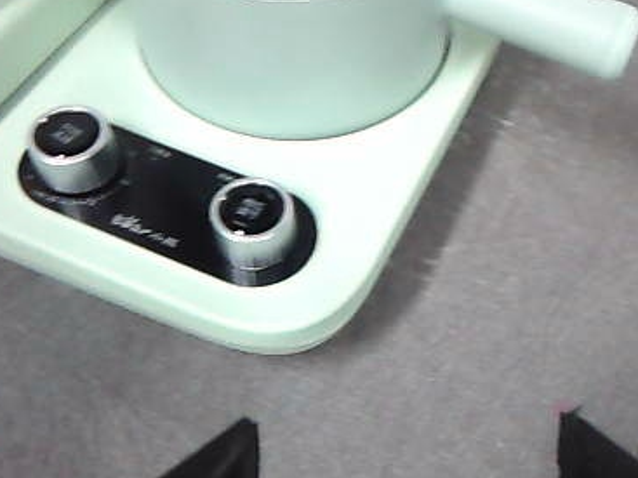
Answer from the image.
**Question:** Lateral offset, tool tip to the small mint-green steamer in centimeters?
**Answer:** left by 3.7

**Question:** Could you estimate how far the small mint-green steamer is from the camera in centimeters? Number only.
**Answer:** 31.7

**Question:** What up/down adjustment of the end effector, in its own frame, centers it on the small mint-green steamer in centimeters?
**Answer:** up by 3.2

